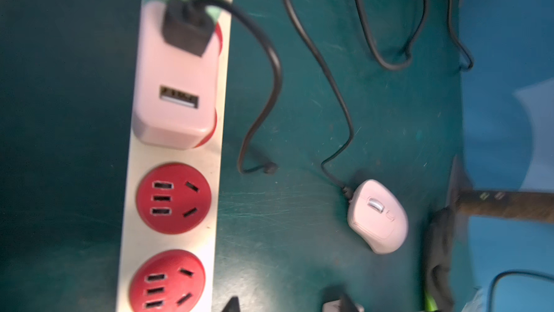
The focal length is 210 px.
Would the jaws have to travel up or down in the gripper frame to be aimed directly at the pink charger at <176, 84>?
up
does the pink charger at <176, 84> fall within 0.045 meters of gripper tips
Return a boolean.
false
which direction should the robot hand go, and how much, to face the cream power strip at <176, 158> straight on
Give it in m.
0.059 meters left, then 0.049 meters up
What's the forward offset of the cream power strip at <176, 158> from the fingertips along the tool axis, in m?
about 0.039 meters
